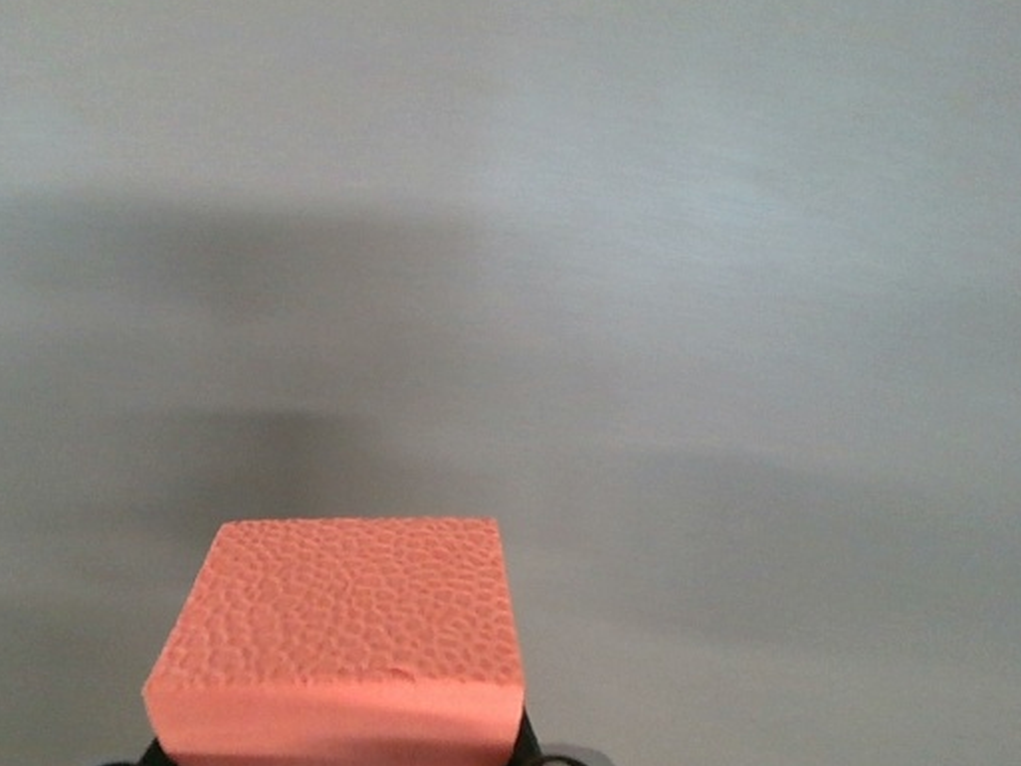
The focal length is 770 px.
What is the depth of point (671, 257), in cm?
26.3
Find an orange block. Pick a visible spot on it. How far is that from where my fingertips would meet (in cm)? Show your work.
Where the fingertips would meet: at (356, 703), depth ≈ 16.4 cm
Orange block: at (333, 689), depth ≈ 11.7 cm
Forward = object depth - fingertip depth = 11.7 - 16.4 = -4.7 cm
Right of the fingertips ≈ 0.0 cm
Down from the fingertips ≈ -1.9 cm
Straight-line distance = √(forward² + right² + down²) = √((-4.7)² + 0.0² + (-1.9)²) = 5.1 cm
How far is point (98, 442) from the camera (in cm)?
29.5
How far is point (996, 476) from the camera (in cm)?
27.2
